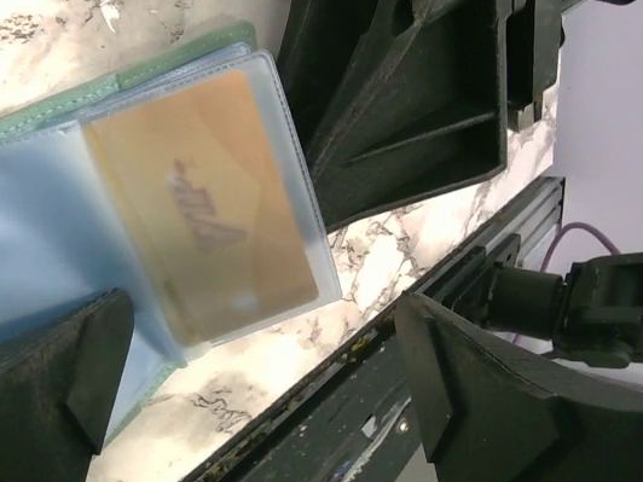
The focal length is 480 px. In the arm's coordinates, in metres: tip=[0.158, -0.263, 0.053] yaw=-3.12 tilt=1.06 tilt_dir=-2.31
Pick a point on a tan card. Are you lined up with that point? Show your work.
Tan card: at (214, 220)
Going straight down, the gripper lands at: (234, 296)
Error right in the image ≈ -0.008 m
Error up in the image ≈ 0.026 m
Image right, in the arm's axes = (cos(yaw), sin(yaw)) = (cos(-3.12), sin(-3.12)) = (-1.000, -0.022)
Image up, in the arm's axes = (-sin(yaw), cos(yaw)) = (0.022, -1.000)
Move = error right × image right + error up × image up = -0.008 × (-1.000, -0.022) + 0.026 × (0.022, -1.000) = (0.009, -0.026) m
Target = tip + move = (0.158, -0.263) + (0.009, -0.026) = (0.167, -0.289) m
Length of the move = √(0.009² + (-0.026)²) = 0.028 m
Lined up (within 0.02 m)? 0.028 ≥ 0.02, so no
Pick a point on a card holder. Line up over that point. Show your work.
Card holder: at (4, 239)
Going straight down, the gripper lands at: (234, 296)
Error right in the image ≈ -0.059 m
Error up in the image ≈ 0.024 m
Image right, in the arm's axes = (cos(yaw), sin(yaw)) = (cos(-3.12), sin(-3.12)) = (-1.000, -0.022)
Image up, in the arm's axes = (-sin(yaw), cos(yaw)) = (0.022, -1.000)
Move = error right × image right + error up × image up = -0.059 × (-1.000, -0.022) + 0.024 × (0.022, -1.000) = (0.060, -0.023) m
Target = tip + move = (0.158, -0.263) + (0.060, -0.023) = (0.218, -0.286) m
Length of the move = √(0.060² + (-0.023)²) = 0.064 m
Already lined up (within 0.02 m)? 0.064 ≥ 0.02, so no
